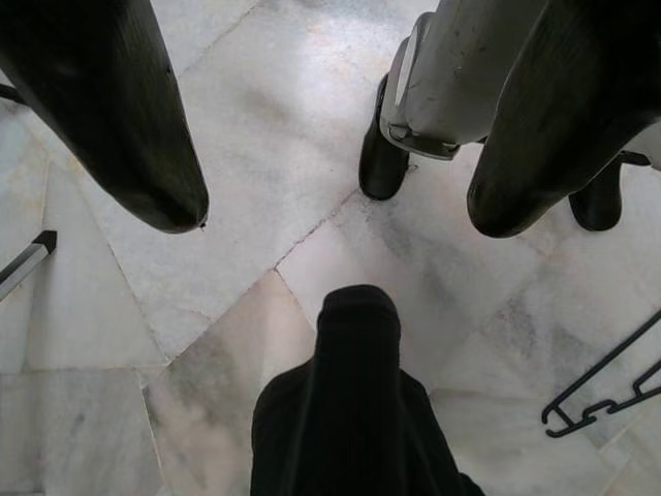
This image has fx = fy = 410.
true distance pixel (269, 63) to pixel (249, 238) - 0.269 m.
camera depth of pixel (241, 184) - 0.622 m.
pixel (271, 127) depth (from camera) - 0.621 m.
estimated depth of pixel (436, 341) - 0.612 m.
